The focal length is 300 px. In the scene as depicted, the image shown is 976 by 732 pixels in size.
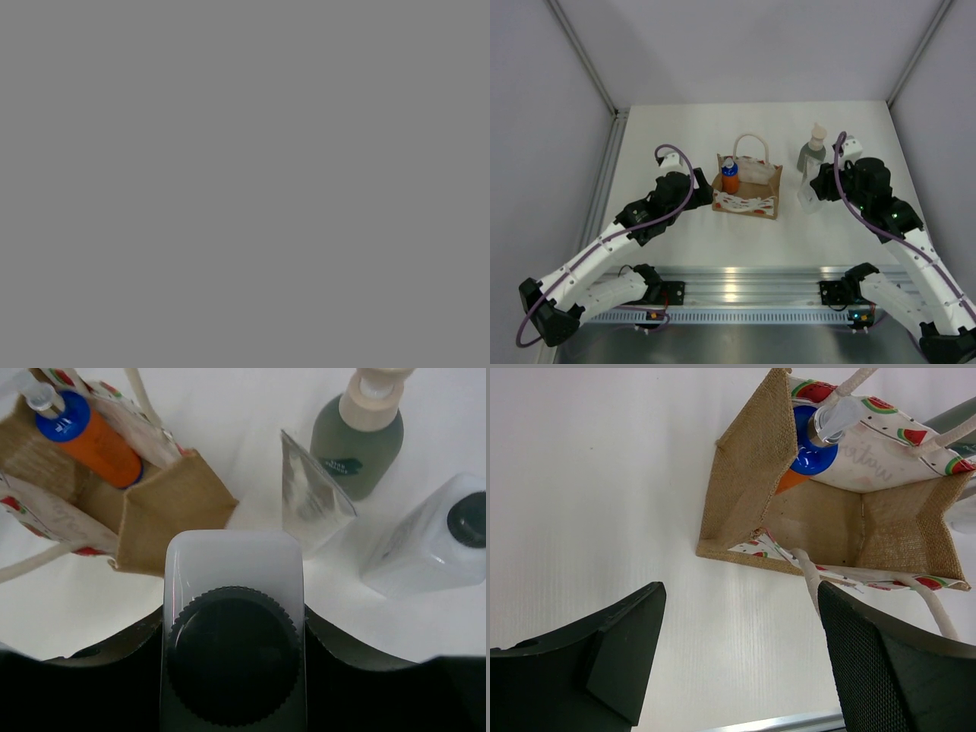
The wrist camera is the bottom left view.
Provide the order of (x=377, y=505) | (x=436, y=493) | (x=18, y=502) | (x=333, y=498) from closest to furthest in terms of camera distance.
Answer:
1. (x=333, y=498)
2. (x=436, y=493)
3. (x=18, y=502)
4. (x=377, y=505)

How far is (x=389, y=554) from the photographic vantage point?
0.889 feet

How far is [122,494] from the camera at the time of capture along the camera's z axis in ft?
1.377

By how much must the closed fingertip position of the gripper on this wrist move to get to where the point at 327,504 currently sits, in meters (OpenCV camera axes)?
(0.062, -0.054, 0.057)

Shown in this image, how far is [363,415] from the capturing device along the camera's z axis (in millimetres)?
235

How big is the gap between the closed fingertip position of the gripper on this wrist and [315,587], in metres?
0.235

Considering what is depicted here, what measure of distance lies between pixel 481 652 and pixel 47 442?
0.535 meters

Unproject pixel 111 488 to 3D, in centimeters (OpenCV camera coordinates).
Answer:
(-18.9, -9.2, 42.4)

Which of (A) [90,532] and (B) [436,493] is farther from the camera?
(A) [90,532]

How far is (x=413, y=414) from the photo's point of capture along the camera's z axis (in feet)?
1.286

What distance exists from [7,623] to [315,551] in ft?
1.400

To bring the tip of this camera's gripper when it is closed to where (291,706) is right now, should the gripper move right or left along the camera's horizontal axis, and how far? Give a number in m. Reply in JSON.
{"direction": "right", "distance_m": 0.019}

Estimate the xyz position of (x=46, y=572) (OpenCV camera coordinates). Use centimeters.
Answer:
(-27.9, 2.8, 41.6)

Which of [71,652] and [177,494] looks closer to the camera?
[177,494]

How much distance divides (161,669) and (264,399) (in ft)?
1.404

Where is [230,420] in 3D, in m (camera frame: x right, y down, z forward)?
(-0.018, -0.190, 0.427)

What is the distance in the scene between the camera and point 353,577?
360mm

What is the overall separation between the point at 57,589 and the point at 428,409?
55.7 centimetres

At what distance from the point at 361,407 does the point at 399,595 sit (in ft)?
0.649

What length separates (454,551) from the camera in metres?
0.197

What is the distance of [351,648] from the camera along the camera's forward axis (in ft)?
0.258

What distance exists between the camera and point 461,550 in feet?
0.642

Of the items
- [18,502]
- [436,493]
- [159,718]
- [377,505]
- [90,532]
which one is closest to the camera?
[159,718]

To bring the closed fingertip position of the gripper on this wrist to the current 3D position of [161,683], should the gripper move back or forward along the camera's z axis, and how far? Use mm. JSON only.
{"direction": "back", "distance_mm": 62}

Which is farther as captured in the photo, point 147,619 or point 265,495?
point 265,495

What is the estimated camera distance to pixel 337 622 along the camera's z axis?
1.155 ft

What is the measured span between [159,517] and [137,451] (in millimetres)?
149
